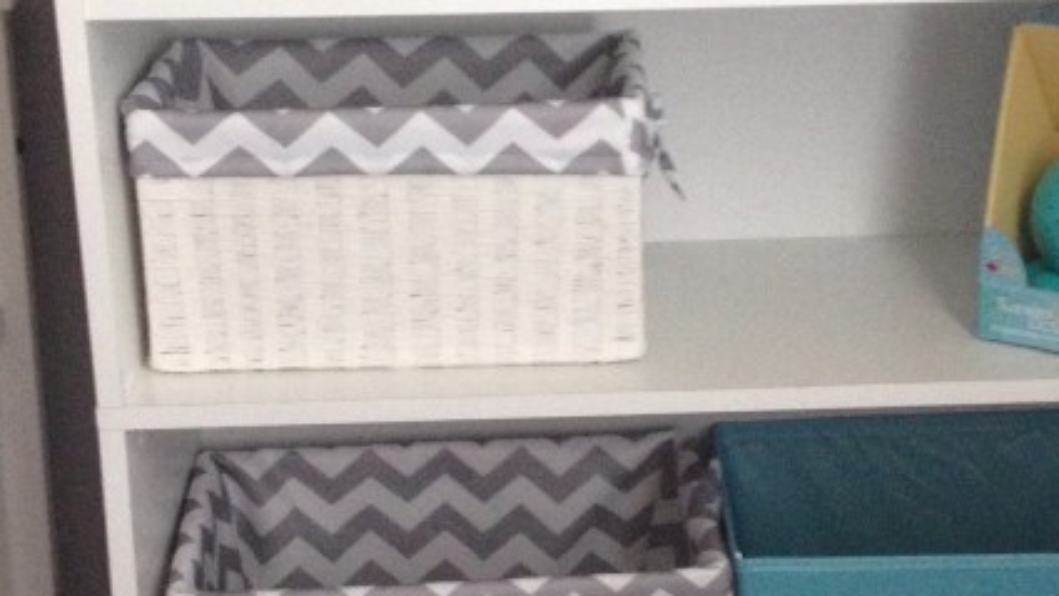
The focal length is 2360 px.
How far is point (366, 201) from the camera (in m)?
1.564
